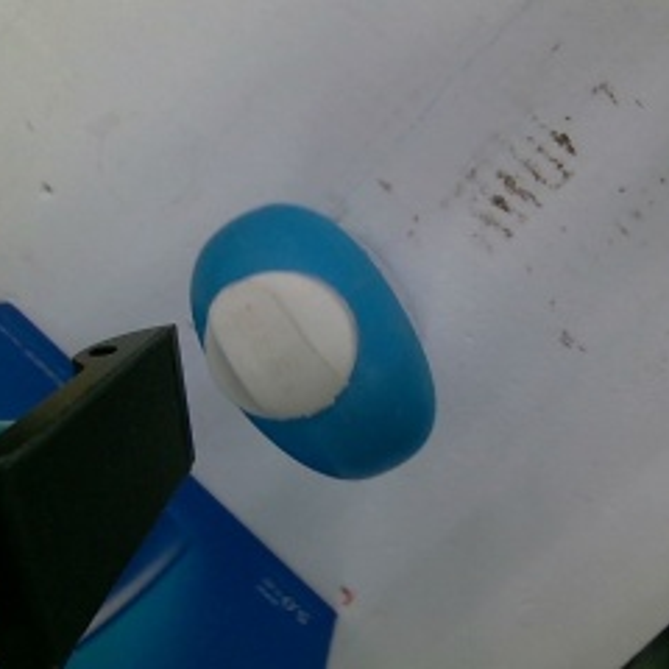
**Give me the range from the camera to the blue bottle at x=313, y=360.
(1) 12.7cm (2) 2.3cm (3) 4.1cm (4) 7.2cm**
1

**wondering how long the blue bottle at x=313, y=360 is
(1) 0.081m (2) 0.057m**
1

